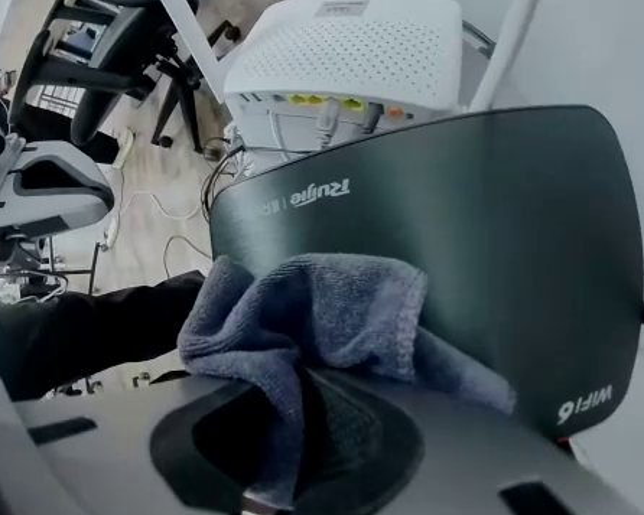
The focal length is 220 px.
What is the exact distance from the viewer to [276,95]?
0.461ft

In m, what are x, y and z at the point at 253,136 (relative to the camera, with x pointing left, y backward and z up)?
(0.061, -0.178, 0.112)

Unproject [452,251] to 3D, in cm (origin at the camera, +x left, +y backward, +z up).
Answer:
(-5.7, -9.0, 0.2)

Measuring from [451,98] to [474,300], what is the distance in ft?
0.359

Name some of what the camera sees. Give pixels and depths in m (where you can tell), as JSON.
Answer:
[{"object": "white router", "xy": [345, 41]}, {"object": "black router", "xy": [478, 217], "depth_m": 0.087}]

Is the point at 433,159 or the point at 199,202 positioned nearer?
the point at 433,159

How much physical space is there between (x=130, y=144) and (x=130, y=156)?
0.263 feet

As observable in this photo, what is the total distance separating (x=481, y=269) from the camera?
0.086 m

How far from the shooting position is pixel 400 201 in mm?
97

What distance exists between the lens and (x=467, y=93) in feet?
0.324

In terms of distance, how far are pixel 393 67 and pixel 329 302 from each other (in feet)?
0.467

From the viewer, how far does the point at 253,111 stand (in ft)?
0.579

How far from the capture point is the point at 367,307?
0.096 meters

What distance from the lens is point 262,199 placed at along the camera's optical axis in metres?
0.118

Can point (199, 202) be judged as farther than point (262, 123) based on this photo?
Yes

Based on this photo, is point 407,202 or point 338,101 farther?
point 338,101

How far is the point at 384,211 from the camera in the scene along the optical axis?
9.9 centimetres

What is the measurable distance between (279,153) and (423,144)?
11.6 cm
